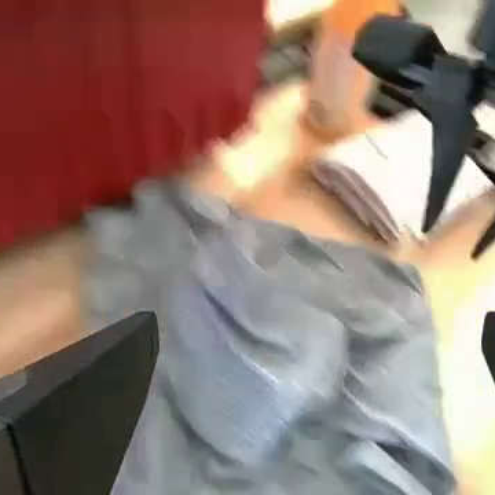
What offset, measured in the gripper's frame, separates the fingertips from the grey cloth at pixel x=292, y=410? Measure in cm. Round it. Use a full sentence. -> The move is 0 cm to the left, 15 cm down and 15 cm forward.
